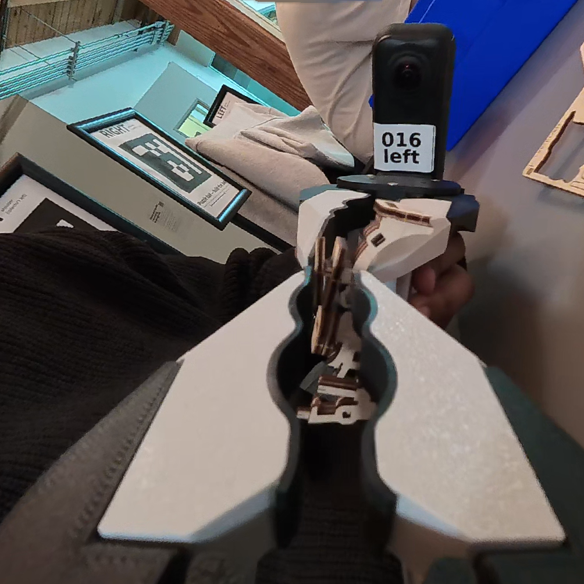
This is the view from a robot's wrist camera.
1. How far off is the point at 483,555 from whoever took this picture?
The point at 483,555 lies at roughly 5.9 cm from the camera.
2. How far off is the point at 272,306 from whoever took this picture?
The point at 272,306 lies at roughly 11.3 cm from the camera.
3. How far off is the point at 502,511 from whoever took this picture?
The point at 502,511 lies at roughly 6.3 cm from the camera.
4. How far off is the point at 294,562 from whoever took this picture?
The point at 294,562 lies at roughly 21.9 cm from the camera.
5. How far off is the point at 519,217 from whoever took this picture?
The point at 519,217 lies at roughly 28.8 cm from the camera.
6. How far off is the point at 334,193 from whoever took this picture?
The point at 334,193 lies at roughly 24.7 cm from the camera.
